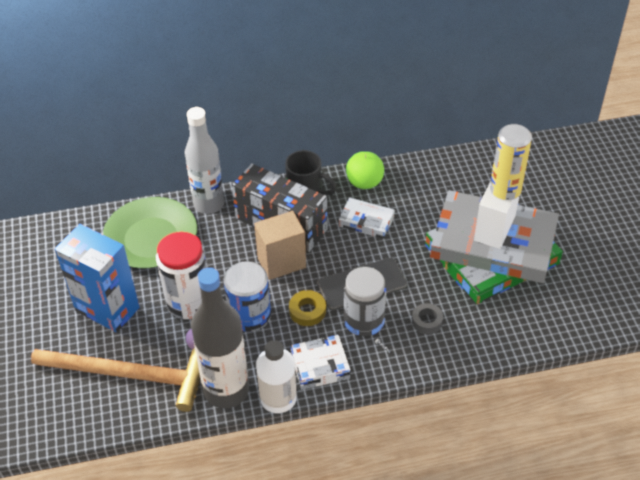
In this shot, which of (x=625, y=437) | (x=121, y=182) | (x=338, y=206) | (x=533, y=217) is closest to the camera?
(x=533, y=217)

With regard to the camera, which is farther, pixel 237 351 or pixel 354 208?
pixel 354 208

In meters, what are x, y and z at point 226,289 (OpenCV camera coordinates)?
(-0.156, 0.083, 1.678)

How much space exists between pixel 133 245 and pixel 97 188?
0.41 m

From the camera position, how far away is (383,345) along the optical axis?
1.72 m

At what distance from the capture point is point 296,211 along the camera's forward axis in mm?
1799

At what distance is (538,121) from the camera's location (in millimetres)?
2376

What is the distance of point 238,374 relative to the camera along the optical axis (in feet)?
5.22

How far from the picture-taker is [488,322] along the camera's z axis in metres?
1.75

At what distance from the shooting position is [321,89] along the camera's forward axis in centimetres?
215.5

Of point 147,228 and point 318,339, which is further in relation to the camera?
point 147,228

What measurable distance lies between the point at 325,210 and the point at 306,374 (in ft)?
1.10

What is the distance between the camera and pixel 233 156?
7.373 ft

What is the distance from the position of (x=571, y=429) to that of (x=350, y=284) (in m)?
1.16

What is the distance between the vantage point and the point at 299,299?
1766mm

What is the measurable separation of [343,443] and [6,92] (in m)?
1.20

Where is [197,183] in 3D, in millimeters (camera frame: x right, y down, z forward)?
(-228, -105, 1867)
